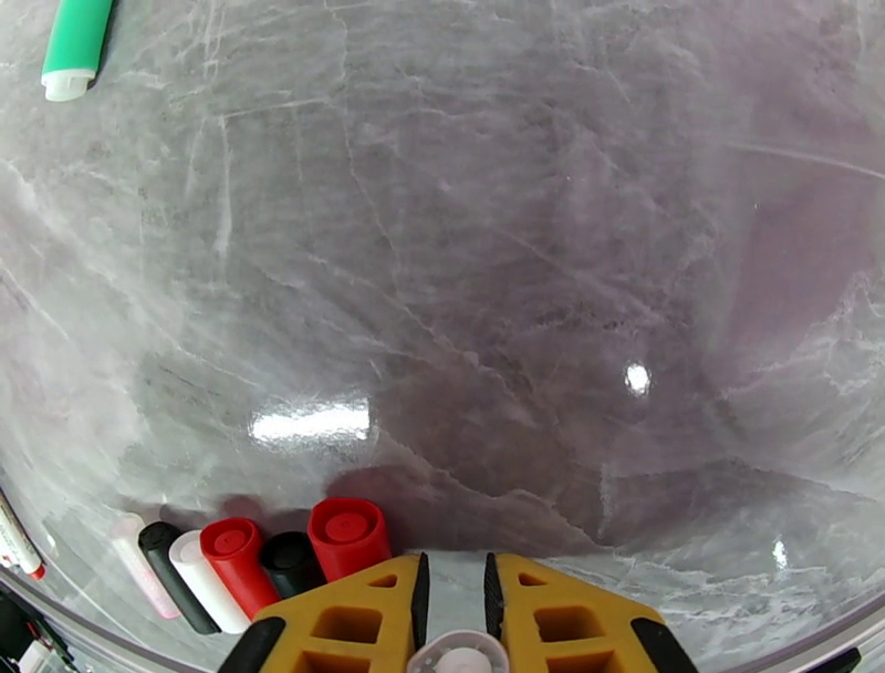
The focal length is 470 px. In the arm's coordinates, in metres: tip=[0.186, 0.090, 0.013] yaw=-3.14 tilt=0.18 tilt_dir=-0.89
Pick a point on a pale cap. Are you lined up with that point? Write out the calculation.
Pale cap: pixel (459, 659)
Where the gripper would land: (470, 544)
Error right in the picture ≈ 0.002 m
Error up in the picture ≈ 0.013 m (measured parallel to the ground, though from here the point appears below the landing spot)
Picture right, in the arm's axes = (cos(yaw), sin(yaw)) = (cos(-3.14), sin(-3.14)) = (-1.000, -0.002)
Picture up, in the arm's axes = (-sin(yaw), cos(yaw)) = (0.002, -1.000)
Move = error right × picture right + error up × picture up = 0.002 × (-1.000, -0.002) + 0.013 × (0.002, -1.000) = (-0.002, -0.013) m
Target = tip + move = (0.186, 0.090) + (-0.002, -0.013) = (0.184, 0.077) m
Length of the move = √((-0.002)² + (-0.013)²) = 0.013 m
Lined up (within 0.02 m)? 0.013 < 0.02, so yes
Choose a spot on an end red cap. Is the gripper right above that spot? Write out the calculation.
End red cap: pixel (349, 537)
Where the gripper would land: (470, 544)
Error right in the picture ≈ -0.024 m
Error up in the picture ≈ 0.010 m
Picture right, in the arm's axes = (cos(yaw), sin(yaw)) = (cos(-3.14), sin(-3.14)) = (-1.000, -0.002)
Picture up, in the arm's axes = (-sin(yaw), cos(yaw)) = (0.002, -1.000)
Move = error right × picture right + error up × picture up = -0.024 × (-1.000, -0.002) + 0.010 × (0.002, -1.000) = (0.024, -0.010) m
Target = tip + move = (0.186, 0.090) + (0.024, -0.010) = (0.210, 0.080) m
Length of the move = √(0.024² + (-0.010)²) = 0.026 m
Lined up (within 0.02 m)? 0.026 ≥ 0.02, so no
